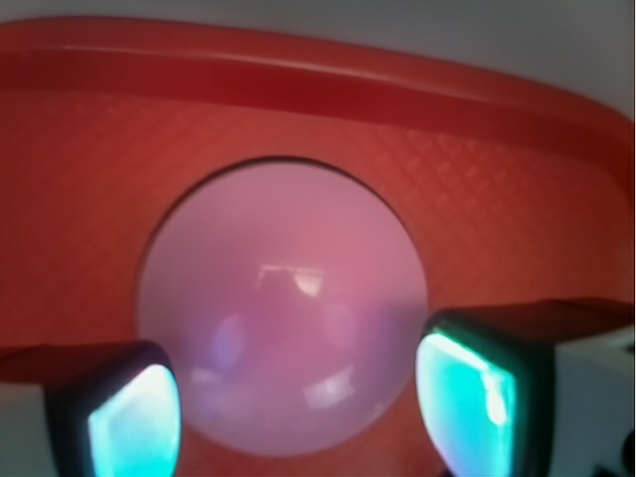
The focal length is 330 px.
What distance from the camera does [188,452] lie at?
0.106 metres

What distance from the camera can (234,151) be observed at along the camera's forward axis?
11.1 cm

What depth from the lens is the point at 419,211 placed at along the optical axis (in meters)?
0.116

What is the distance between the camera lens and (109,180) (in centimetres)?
10.6

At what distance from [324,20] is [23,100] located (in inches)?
4.21

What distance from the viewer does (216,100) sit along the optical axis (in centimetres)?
11.0

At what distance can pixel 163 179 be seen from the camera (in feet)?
0.355

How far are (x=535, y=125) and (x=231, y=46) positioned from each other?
112 mm

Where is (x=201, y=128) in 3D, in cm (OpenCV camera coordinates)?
(-3.4, -3.9, 11.0)

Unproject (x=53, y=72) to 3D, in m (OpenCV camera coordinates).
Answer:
(-0.083, -0.057, 0.101)

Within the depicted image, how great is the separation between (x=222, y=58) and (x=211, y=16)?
1.5 cm

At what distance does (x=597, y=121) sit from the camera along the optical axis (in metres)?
0.116

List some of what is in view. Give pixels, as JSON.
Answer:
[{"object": "pink button", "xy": [283, 299]}]

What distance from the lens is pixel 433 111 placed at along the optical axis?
0.113 m

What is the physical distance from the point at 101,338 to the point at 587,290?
7.21 inches
